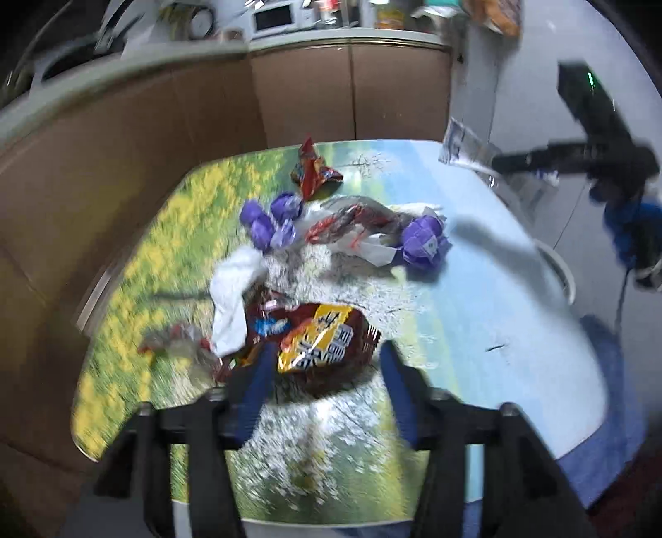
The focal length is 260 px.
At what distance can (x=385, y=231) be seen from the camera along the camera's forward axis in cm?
23.5

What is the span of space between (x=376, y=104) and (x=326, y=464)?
1249 mm

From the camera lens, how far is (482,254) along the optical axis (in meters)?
0.253

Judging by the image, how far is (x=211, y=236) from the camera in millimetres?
318

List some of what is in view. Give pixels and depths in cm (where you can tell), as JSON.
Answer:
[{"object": "blue mat", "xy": [600, 467]}, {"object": "white tissue", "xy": [236, 298], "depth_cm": 21.5}, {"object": "clear plastic bag", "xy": [356, 219]}, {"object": "yellow-and-red snack packet", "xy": [320, 339], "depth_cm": 15.4}, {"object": "red snack packet", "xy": [312, 169], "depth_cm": 32.1}]

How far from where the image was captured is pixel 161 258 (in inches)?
11.87

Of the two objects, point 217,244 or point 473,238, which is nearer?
point 473,238

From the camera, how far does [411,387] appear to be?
7.9 cm

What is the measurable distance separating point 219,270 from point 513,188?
0.309m

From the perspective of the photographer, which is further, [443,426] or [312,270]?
[312,270]

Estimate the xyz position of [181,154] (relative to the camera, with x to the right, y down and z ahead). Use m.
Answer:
(-0.394, -0.334, 0.541)

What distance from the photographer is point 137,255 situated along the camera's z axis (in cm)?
31.6

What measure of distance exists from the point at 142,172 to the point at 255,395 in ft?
1.889

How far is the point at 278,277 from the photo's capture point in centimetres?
25.6

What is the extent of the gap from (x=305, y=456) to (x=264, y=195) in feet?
1.144

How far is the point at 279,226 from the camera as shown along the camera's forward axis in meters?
0.259

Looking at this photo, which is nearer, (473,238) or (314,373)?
(314,373)

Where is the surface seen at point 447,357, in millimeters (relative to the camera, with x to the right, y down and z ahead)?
(98, 65, 184)
